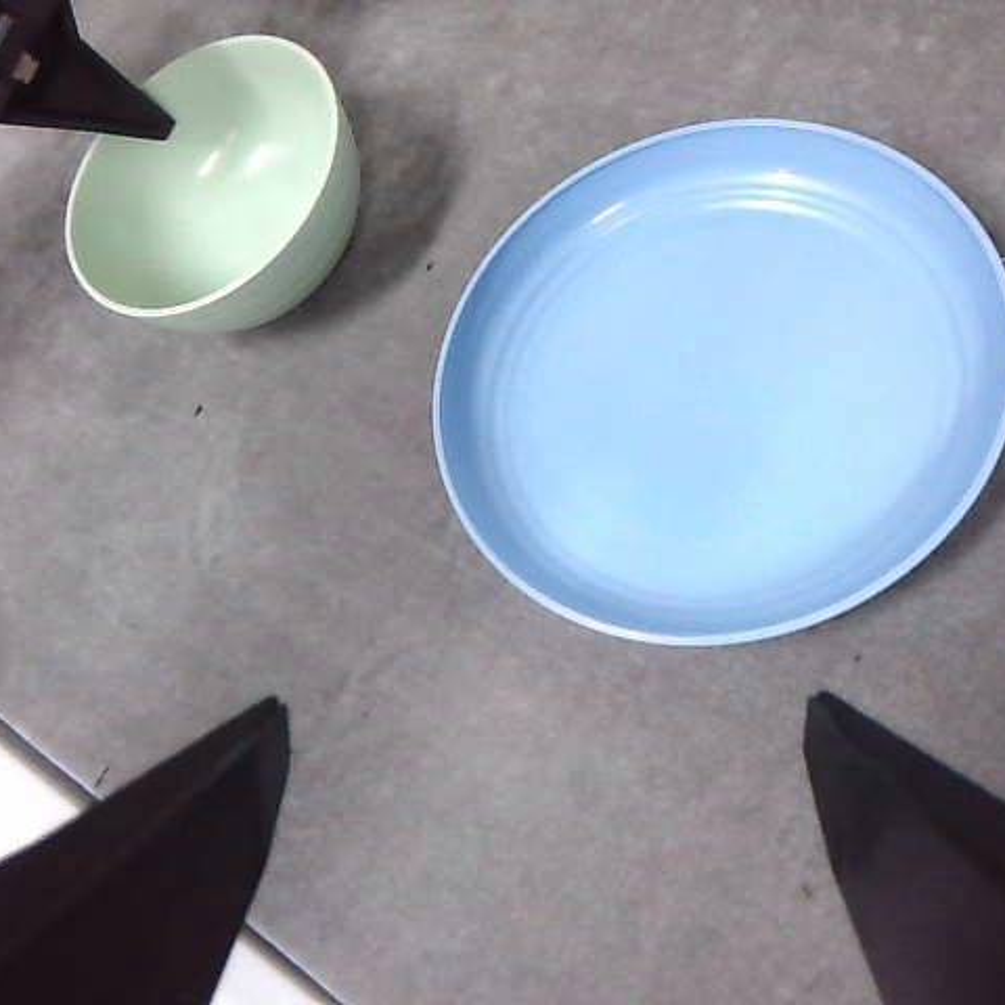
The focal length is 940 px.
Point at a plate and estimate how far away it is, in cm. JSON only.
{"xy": [727, 377], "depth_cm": 34.6}
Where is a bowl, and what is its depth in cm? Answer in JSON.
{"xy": [214, 187], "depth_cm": 45.4}
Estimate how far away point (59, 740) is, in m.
0.384
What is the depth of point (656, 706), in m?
0.316
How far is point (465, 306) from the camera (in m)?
0.364
